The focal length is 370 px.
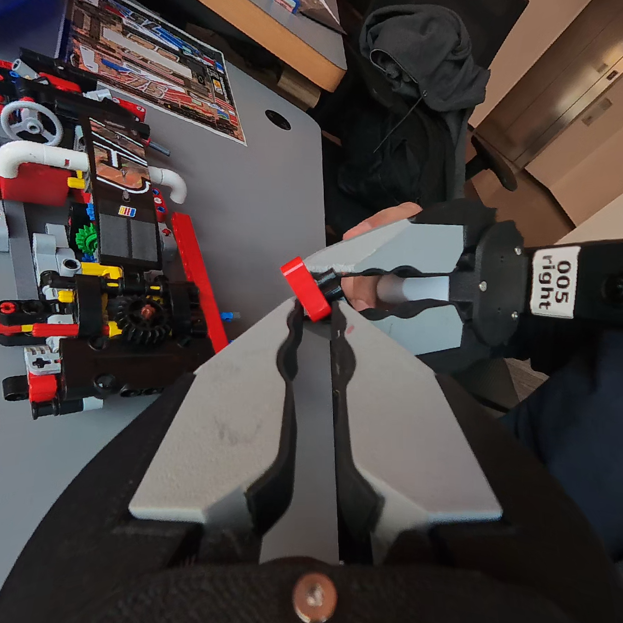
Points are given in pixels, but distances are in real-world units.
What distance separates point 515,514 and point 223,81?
0.515m

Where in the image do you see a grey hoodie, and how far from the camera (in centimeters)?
(417, 88), 96.3 centimeters

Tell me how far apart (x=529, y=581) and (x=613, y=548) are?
0.210 m

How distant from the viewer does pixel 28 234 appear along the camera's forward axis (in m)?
0.204

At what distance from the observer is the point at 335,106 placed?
100.5 cm

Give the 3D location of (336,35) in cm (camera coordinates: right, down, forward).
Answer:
(4.0, -42.2, 60.8)

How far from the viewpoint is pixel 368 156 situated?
92.1 centimetres

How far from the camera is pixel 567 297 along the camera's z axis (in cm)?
20.6

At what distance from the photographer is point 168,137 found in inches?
12.92

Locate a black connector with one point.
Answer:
(329, 281)

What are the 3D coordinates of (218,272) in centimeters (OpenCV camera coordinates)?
(-6.4, -2.6, 26.3)

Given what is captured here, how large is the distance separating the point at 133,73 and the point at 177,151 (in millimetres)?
104

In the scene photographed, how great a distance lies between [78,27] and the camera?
0.354m

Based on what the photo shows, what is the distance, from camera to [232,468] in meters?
0.069

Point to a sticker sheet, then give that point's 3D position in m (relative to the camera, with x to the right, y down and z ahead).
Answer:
(154,59), at (-0.157, -0.251, 0.397)

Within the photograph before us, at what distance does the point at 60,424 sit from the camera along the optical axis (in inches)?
6.18
